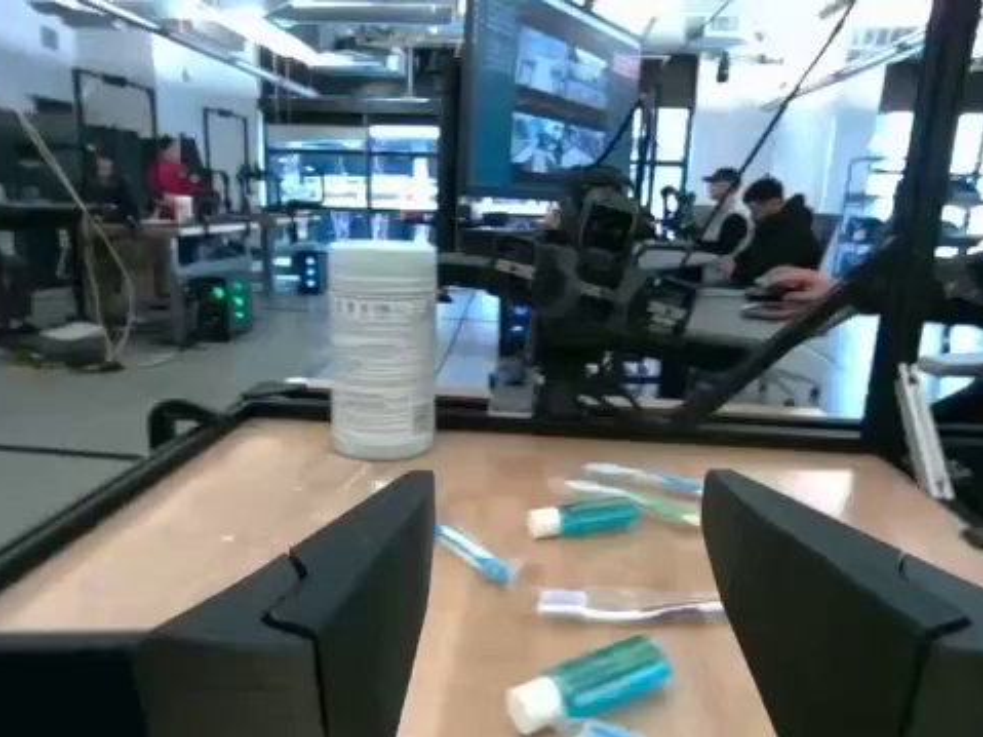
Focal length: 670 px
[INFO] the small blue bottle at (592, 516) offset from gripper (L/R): 0.06 m right
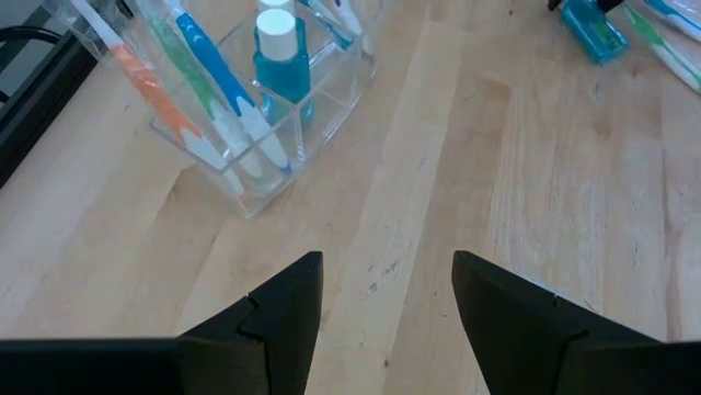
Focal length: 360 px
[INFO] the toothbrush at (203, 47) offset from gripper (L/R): 0.09 m left
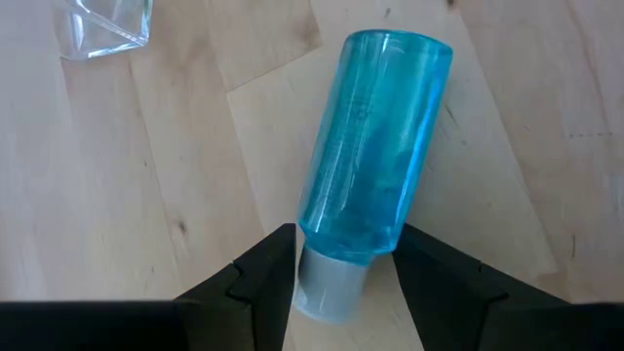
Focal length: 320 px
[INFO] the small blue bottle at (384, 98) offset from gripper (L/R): 0.01 m right
